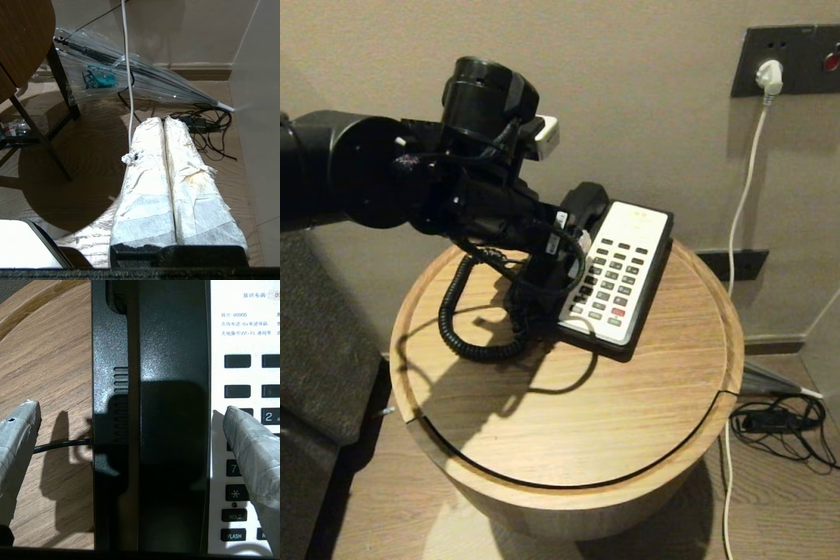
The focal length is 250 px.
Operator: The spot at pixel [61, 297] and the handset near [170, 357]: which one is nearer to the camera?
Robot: handset near [170, 357]
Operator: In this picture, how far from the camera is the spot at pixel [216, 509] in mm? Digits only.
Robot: 156
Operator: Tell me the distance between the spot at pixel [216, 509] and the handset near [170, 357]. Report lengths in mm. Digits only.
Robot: 93
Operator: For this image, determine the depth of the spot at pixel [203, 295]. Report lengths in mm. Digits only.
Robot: 148
